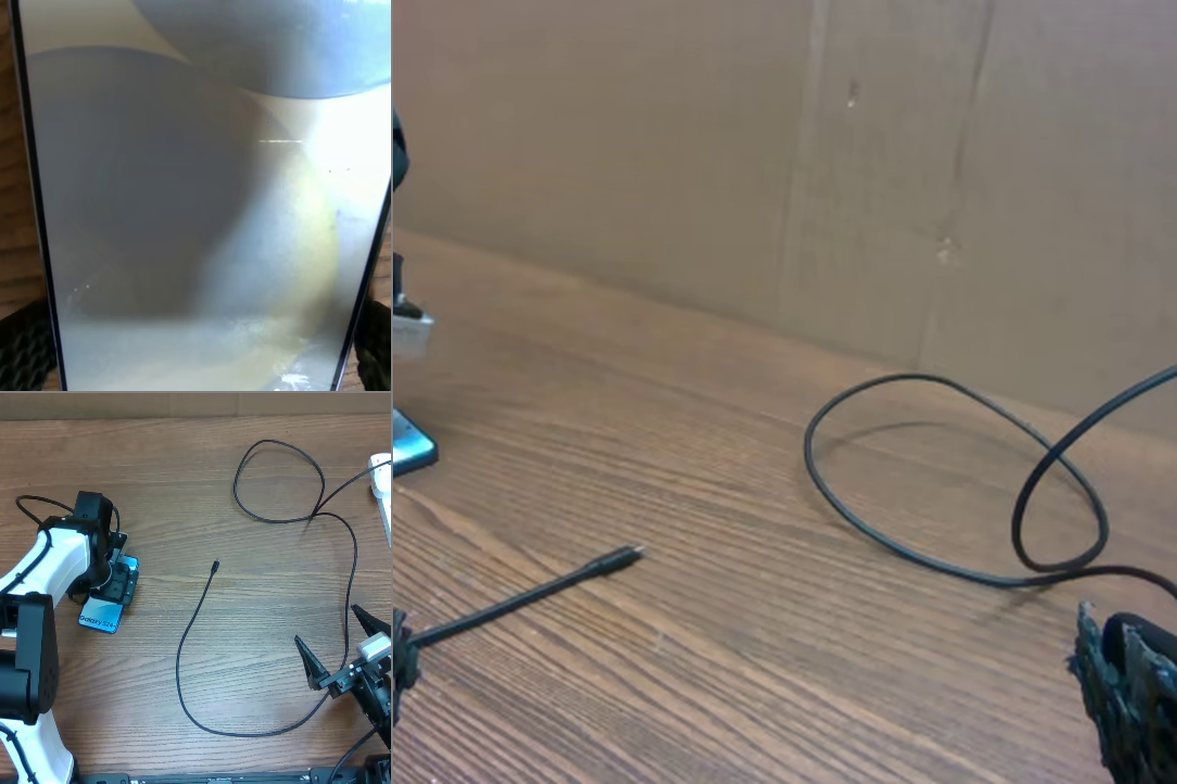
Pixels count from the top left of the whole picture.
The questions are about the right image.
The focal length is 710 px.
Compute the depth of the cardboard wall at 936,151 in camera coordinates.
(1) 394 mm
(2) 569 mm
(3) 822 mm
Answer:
2
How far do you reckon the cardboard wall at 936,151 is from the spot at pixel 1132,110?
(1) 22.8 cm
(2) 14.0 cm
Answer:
2
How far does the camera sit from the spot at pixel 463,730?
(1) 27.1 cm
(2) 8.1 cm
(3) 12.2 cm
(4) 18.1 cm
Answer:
1
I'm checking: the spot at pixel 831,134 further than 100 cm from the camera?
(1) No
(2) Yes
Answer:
1
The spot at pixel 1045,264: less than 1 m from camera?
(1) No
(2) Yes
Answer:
2
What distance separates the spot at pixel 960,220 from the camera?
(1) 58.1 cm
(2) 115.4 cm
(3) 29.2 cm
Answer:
1
